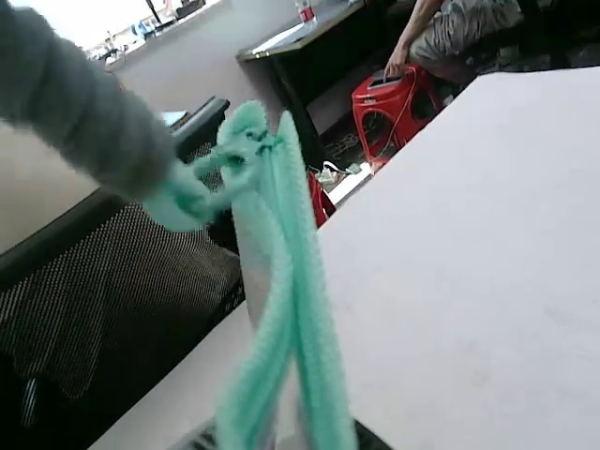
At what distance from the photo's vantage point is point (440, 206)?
263mm

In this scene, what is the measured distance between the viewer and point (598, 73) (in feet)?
0.89

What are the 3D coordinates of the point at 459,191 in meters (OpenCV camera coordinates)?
(0.099, -0.020, 0.264)

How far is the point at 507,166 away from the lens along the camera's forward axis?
262mm

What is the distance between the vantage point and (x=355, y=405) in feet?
0.75

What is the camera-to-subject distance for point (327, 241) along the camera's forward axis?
27.9 cm

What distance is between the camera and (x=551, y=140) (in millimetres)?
261

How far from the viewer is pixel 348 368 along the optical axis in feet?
0.78

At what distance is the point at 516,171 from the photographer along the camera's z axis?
0.26 metres

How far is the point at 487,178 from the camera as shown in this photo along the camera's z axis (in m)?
0.26
